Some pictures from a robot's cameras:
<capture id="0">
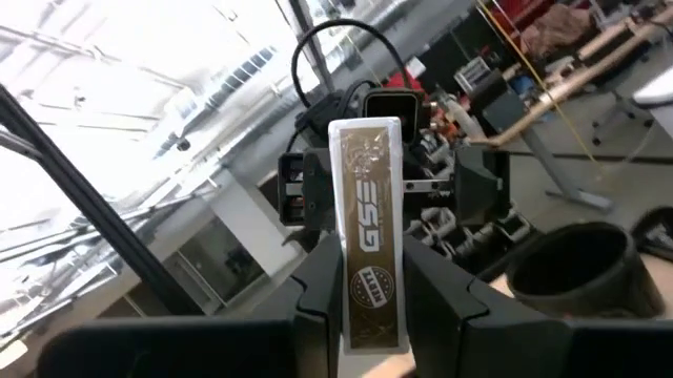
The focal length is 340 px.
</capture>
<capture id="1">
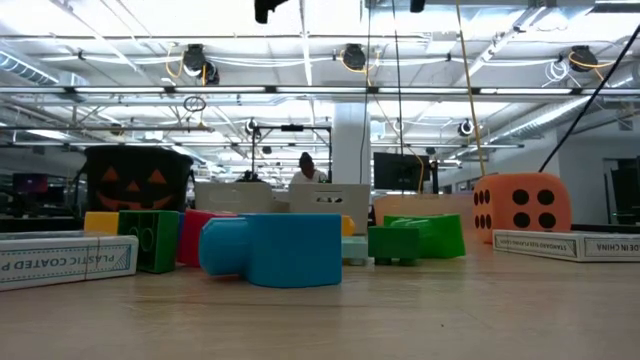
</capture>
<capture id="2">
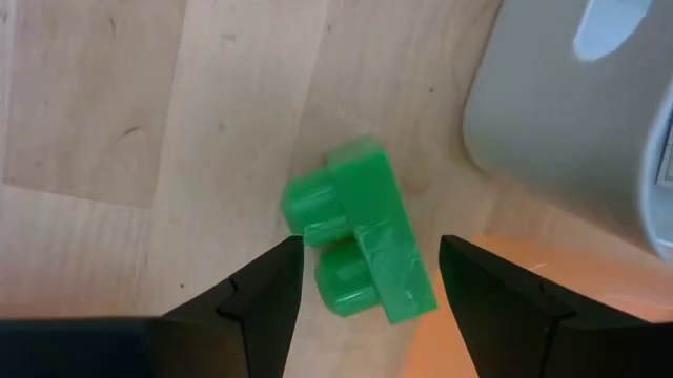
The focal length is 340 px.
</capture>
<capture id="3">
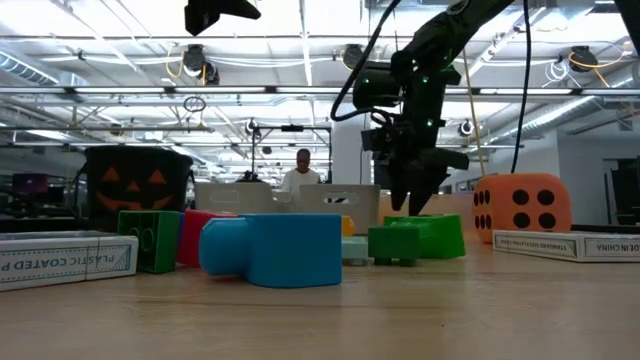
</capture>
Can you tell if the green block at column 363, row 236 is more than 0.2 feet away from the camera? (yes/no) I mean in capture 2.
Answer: Yes
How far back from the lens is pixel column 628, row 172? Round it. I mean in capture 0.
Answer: Its depth is about 7 feet.
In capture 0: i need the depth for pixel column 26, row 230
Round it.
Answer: That's 11 feet.
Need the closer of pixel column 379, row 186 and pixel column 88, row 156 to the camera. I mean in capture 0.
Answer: The nearer one is pixel column 379, row 186.
